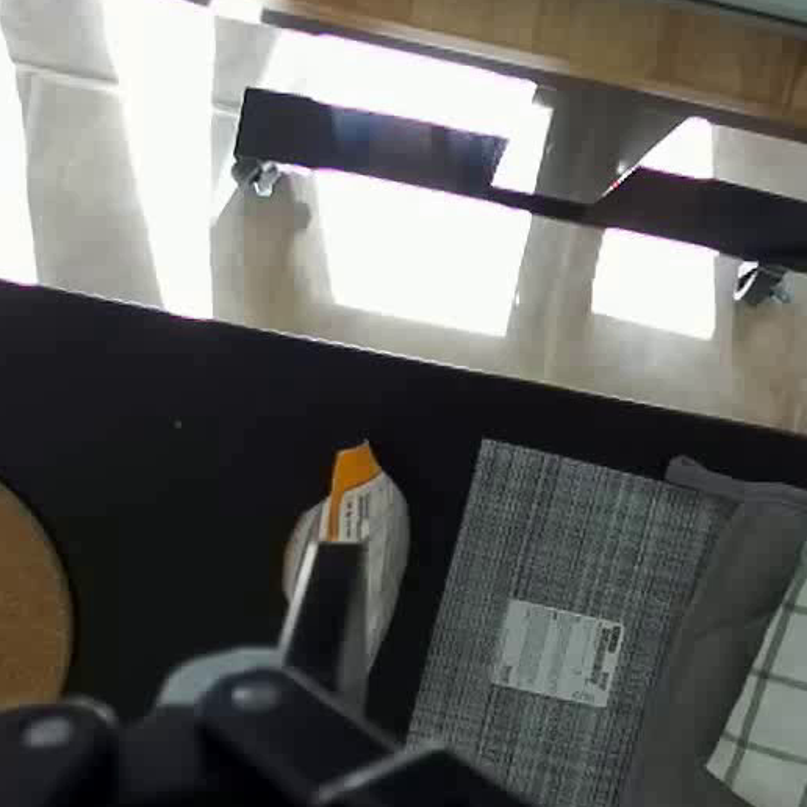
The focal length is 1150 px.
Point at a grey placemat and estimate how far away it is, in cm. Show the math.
Location: (587, 537)
Opposite edges: (444, 593), (654, 669)
Apparent size = √((654 − 444)² + (669 − 593)²) = 223 px
Physical size ≈ 11.4 cm
Depth = focal length × physical size ÷ apparent size = 1150 × 11.4 ÷ 223 = 58.8 cm
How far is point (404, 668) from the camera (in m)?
0.582
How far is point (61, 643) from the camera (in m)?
0.569
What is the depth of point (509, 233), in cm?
144.4
